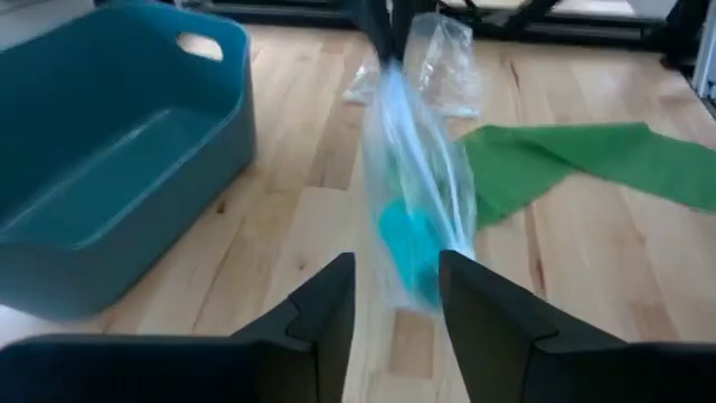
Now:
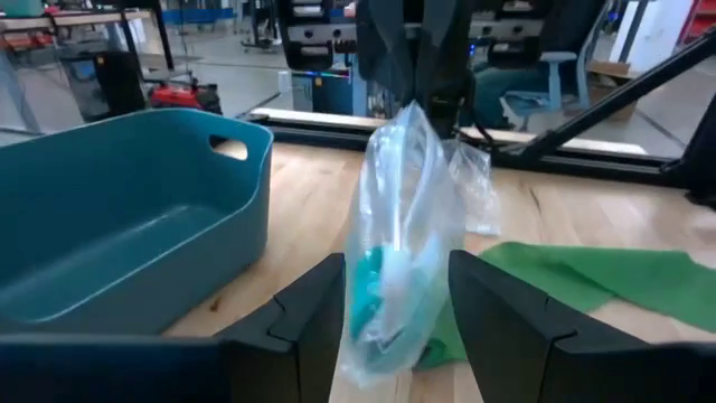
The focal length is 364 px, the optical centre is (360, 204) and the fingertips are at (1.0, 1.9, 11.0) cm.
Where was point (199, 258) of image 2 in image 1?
[200, 171]
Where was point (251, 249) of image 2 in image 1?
[243, 153]
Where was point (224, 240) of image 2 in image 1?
[219, 151]
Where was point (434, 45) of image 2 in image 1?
out of view
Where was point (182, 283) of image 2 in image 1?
[189, 195]
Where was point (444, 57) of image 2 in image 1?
out of view
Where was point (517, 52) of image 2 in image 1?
out of view
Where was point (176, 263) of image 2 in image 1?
[181, 180]
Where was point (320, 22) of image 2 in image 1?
out of view
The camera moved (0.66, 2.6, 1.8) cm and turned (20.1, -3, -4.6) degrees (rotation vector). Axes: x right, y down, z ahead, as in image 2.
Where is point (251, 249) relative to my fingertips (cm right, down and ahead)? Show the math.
Same point in image 1: (243, 153)
Lens distortion: small
With the camera's turn undone = (243, 153) rotated by (-20.1, 3, 4.6) degrees = (262, 273)
Parallax in y = 273 - 249 = 24 px
Pixels from centre = 273 - 204 = 69 px
Depth = (focal length * move down - pixels from centre * move ahead) / parallax = (364 * 2.6 - 69 * 1.8) / 24 = (946.4 - 124.2) / 24 = 822.2 / 24 = 34.3 cm
Right of the camera = (x - centre x) * depth / focal length = (251 - 360) * 34.3 / 364 = -10.3 cm
Down from the camera = (y - centre y) * depth / focal length = (249 - 204) * 34.3 / 364 = 4.2 cm
From the fingertips = (right, down, depth) - fingertips = (-10.3, 4.2, 34.3) - (1.0, 1.9, 11.0) = (-11.3, 2.3, 23.3) cm
Between the fingers? no
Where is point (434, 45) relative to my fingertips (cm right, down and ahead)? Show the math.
Same point in image 1: out of view, so can't triangulate
Estimated depth: about 21.4 cm
Right of the camera = (x - centre x) * depth / focal length = (434 - 360) * 21.4 / 364 = 4.4 cm
Down from the camera = (y - centre y) * depth / focal length = (45 - 204) * 21.4 / 364 = -9.3 cm
From the fingertips = (right, down, depth) - fingertips = (4.4, -9.3, 21.4) - (1.0, 1.9, 11.0) = (3.4, -11.2, 10.4) cm
Between the fingers? no
